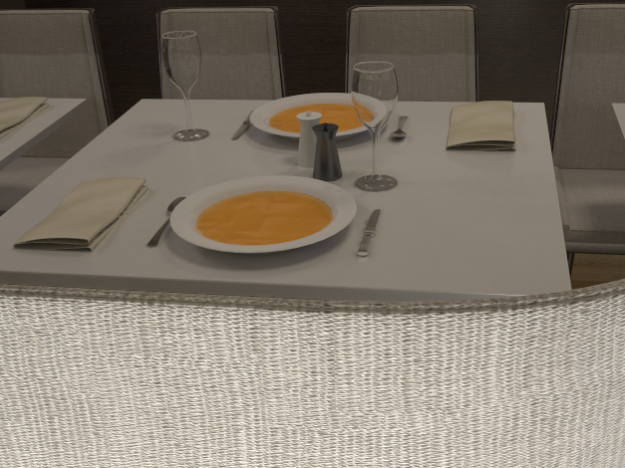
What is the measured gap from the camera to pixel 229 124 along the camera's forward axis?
2.06 metres

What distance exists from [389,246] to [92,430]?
82 centimetres

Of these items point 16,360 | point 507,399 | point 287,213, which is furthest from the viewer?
point 287,213

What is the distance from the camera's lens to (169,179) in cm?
176

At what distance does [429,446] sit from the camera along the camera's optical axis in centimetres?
65

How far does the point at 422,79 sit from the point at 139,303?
1.96 meters

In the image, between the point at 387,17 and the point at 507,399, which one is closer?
the point at 507,399

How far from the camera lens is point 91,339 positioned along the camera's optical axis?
659 mm

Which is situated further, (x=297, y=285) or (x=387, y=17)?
(x=387, y=17)

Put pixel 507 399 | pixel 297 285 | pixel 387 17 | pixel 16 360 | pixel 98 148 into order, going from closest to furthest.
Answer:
pixel 507 399 → pixel 16 360 → pixel 297 285 → pixel 98 148 → pixel 387 17

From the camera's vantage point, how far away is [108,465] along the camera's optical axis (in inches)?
27.7

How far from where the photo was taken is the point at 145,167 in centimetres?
183

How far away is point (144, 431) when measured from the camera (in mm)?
682

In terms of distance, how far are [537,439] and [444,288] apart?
662mm

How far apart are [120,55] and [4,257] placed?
246 cm

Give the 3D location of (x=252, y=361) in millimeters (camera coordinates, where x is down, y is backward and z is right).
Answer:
(93, -639, -43)

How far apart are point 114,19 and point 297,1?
795mm

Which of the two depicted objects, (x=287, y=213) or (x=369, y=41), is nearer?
(x=287, y=213)

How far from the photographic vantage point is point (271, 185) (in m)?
1.64

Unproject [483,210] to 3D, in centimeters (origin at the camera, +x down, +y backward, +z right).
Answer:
(-4, -156, 30)

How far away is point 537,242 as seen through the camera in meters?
1.43

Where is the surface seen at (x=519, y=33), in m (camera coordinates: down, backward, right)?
(-0.78, -3.44, 0.81)

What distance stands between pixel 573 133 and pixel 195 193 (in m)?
1.30
